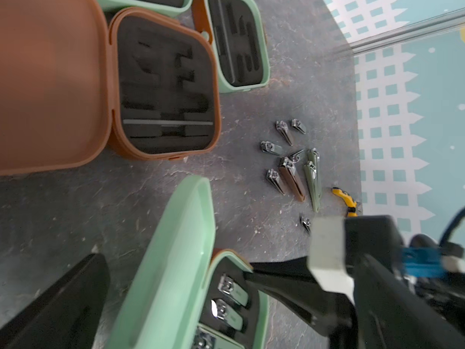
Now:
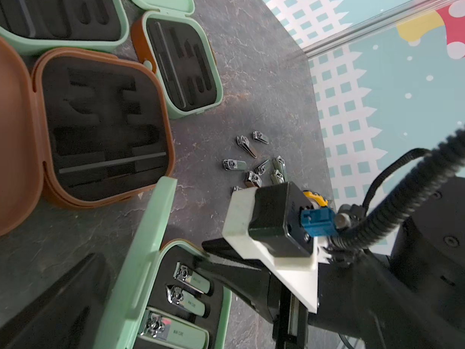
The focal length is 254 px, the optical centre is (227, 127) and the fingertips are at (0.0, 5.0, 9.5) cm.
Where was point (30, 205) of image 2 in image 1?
[99, 146]
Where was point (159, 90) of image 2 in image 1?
[213, 62]
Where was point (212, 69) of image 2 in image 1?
[261, 49]
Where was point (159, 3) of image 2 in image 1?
out of view
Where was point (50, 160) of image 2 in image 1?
[118, 109]
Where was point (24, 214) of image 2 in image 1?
[94, 153]
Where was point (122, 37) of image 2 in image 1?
[185, 5]
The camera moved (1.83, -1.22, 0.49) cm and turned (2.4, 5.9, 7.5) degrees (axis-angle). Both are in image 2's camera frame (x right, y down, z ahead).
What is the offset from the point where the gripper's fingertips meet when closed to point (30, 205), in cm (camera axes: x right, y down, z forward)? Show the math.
Match in image 1: (99, 146)
Lens distortion: small
Corrected for the turn = (99, 146) rotated by (-2.4, -5.9, -7.5) degrees = (68, 178)
Shift in x = 68 − 30 = 38 px
Pixels from centre = 68 − 227 = -159 px
Depth = (focal length × move right − pixels from centre × move ahead) / shift = (254 × 1.83 − (-159) × 0.49) / 38 = (464.82 − (-77.91)) / 38 = 542.73 / 38 = 14.3 cm
Right of the camera ≈ -11.2 cm
Down from the camera ≈ 4.2 cm
Offset = (right, down, depth) − fingertips = (-11.2, 4.2, 14.3) − (0.0, 5.0, 9.5) = (-11.2, -0.8, 4.8) cm
Would closing now pinch that exact spot? no
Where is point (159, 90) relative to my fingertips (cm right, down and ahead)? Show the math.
Match in image 1: (213, 62)
Lens distortion: small
Corrected for the turn = (213, 62) rotated by (-2.4, -5.9, -7.5) degrees = (179, 77)
Shift in x = 179 − 159 = 20 px
Pixels from centre = 179 − 227 = -48 px
Depth = (focal length × move right − pixels from centre × move ahead) / shift = (254 × 1.83 − (-48) × 0.49) / 20 = (464.82 − (-23.52)) / 20 = 488.34 / 20 = 24.4 cm
Right of the camera ≈ -6.5 cm
Down from the camera ≈ -3.3 cm
Offset = (right, down, depth) − fingertips = (-6.5, -3.3, 24.4) − (0.0, 5.0, 9.5) = (-6.5, -8.3, 14.9) cm
Would closing now pinch that exact spot? no
